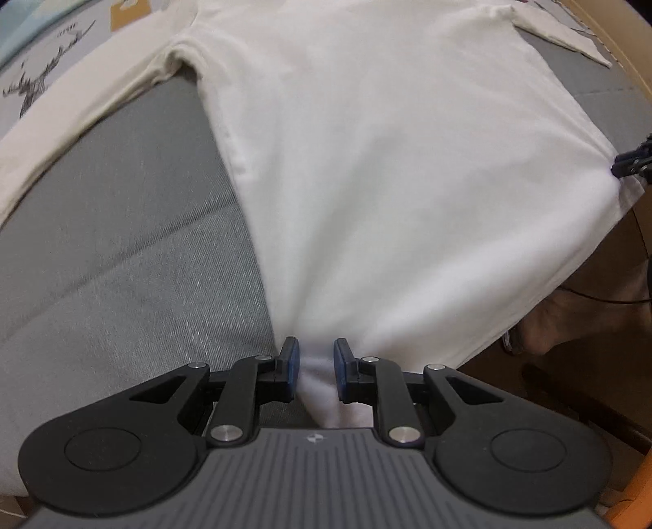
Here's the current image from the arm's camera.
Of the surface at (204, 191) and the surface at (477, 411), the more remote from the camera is the surface at (204, 191).
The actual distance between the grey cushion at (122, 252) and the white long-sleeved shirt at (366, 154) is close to 19.3 centimeters.
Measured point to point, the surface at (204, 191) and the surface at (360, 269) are 12.2 centimeters apart.
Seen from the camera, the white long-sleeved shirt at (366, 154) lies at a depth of 21.1 centimeters.
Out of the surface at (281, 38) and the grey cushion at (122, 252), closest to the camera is the grey cushion at (122, 252).
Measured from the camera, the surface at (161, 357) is 17.5 centimeters away.
